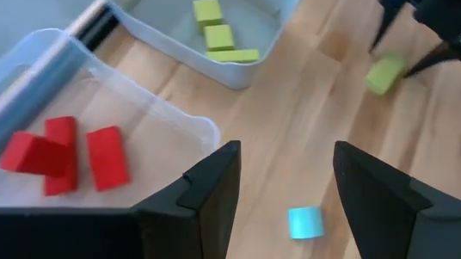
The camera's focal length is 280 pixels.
Operator: If the gripper has to avoid the small teal block @ [305, 225], which way should it move vertically in the image, up or down?
Robot: up
Operator: Which direction in the image, down or up, should the small teal block @ [305, 225] be moved toward the red bar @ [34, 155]?
Robot: up
Operator: Someone wants to drag the red bar to the red block @ [105, 146]. Do they drag it right or left in the picture?
Robot: right
